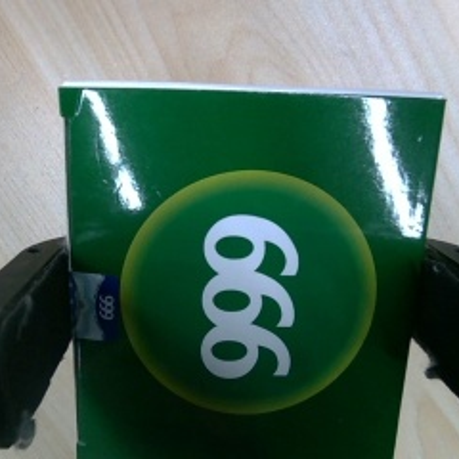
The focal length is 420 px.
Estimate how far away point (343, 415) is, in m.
0.084
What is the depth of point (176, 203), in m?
0.076
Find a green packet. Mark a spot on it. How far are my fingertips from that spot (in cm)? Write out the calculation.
Where the fingertips would meet: at (234, 253), depth ≈ 11.2 cm
Green packet: at (249, 190), depth ≈ 7.5 cm
Ahead = object depth - fingertip depth = 7.5 - 11.2 = -3.7 cm
Right of the fingertips ≈ 0.0 cm
Down from the fingertips ≈ -1.4 cm
Distance = √(ahead² + right² + down²) = √((-3.7)² + 0.0² + (-1.4)²) = 4.0 cm
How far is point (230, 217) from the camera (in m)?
0.076
